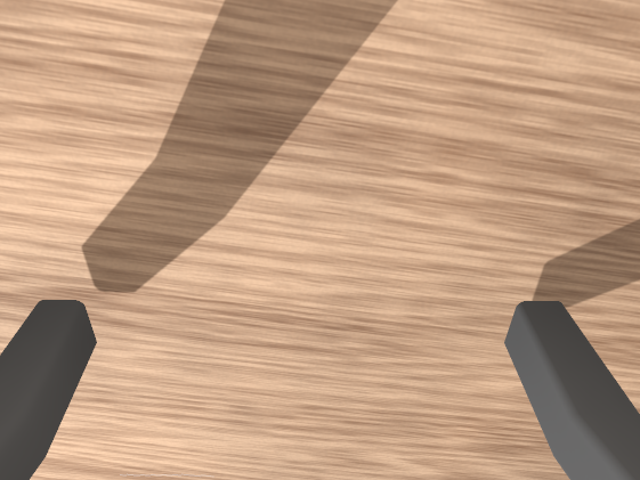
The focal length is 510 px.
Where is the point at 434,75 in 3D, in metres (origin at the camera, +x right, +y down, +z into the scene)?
(0.019, -0.027, 0.085)

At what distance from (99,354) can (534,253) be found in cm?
10.4

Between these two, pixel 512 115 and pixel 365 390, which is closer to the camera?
pixel 512 115

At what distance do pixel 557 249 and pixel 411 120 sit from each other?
0.04 m

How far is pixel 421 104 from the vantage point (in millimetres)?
88

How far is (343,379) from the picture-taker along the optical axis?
0.13 metres

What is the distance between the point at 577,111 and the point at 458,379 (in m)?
0.07

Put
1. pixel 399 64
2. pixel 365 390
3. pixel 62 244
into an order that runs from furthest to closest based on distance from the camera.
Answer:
pixel 365 390 → pixel 62 244 → pixel 399 64

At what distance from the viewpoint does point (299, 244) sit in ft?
0.35

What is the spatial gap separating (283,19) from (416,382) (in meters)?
0.09

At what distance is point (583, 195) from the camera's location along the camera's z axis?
0.10 meters

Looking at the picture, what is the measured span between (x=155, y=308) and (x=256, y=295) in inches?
0.94

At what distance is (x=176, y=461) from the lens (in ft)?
0.51

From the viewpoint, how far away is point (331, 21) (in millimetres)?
80

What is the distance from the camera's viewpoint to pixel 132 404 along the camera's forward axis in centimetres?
13.9

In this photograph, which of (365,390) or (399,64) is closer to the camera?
(399,64)

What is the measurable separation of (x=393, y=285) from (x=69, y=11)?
0.08 metres

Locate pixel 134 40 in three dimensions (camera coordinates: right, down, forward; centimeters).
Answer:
(-3.0, -3.2, 8.1)

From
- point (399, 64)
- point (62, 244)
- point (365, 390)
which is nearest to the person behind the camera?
point (399, 64)

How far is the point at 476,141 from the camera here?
0.09 meters

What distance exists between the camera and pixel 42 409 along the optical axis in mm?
86

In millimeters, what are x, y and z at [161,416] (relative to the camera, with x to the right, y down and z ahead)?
(-44, 49, 142)
